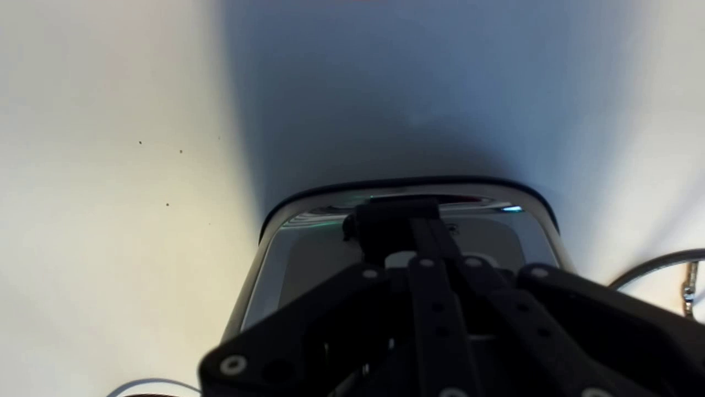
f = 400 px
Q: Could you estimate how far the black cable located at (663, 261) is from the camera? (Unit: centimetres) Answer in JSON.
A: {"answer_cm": 23.8}
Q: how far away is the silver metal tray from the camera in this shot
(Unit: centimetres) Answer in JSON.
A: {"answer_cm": 19.5}
